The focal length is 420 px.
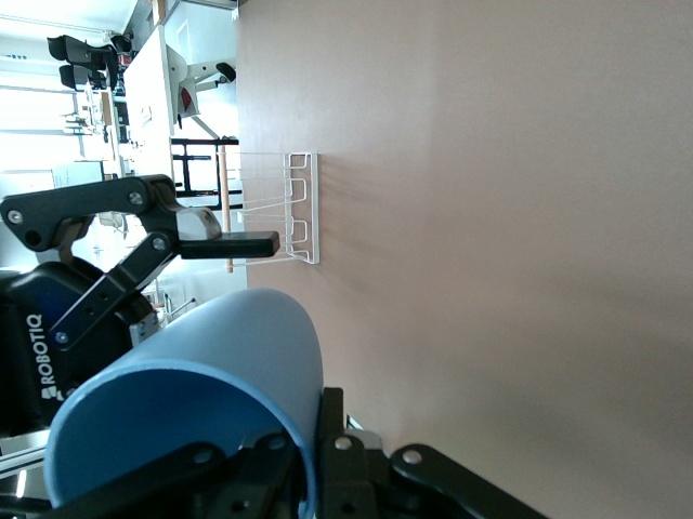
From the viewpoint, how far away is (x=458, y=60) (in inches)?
19.58

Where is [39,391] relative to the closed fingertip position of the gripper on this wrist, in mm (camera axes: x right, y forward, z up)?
(-152, 54, -9)

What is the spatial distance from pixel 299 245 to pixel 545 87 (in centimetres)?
60.3

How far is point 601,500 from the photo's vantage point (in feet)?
1.398

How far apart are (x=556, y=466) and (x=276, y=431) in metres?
0.461

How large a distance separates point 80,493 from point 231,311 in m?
0.068

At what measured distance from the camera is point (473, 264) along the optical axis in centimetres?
52.3

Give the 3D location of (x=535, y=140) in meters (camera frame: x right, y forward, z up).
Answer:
(0.193, 0.431, 0.126)

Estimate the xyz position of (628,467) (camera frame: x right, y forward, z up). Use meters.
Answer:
(0.268, 0.399, -0.199)

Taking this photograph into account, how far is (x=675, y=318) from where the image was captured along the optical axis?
350 millimetres

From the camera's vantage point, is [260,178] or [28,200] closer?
[28,200]

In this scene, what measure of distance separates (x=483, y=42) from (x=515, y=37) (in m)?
0.042

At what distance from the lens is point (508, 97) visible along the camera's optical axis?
0.450m

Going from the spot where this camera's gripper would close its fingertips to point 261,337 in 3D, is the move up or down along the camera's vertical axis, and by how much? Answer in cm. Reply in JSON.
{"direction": "up", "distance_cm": 3.5}

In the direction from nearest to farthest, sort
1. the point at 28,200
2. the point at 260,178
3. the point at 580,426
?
the point at 28,200
the point at 580,426
the point at 260,178

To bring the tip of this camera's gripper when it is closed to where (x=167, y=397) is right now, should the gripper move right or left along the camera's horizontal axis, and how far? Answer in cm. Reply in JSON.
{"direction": "left", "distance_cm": 6.1}

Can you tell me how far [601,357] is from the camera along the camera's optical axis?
0.405 meters

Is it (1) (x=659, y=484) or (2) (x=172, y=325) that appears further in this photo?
(1) (x=659, y=484)

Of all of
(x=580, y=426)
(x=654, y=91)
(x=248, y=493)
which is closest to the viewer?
(x=248, y=493)

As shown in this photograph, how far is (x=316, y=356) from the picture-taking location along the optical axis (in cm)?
16.6

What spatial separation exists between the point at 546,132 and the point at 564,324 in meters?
0.198

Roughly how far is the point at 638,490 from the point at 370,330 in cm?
42.5

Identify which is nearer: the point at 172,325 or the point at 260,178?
the point at 172,325

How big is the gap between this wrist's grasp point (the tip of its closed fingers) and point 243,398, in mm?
50

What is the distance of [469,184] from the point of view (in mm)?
510

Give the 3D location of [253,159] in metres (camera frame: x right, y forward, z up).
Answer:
(-0.242, 1.063, 0.259)

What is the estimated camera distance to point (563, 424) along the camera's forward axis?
450 mm
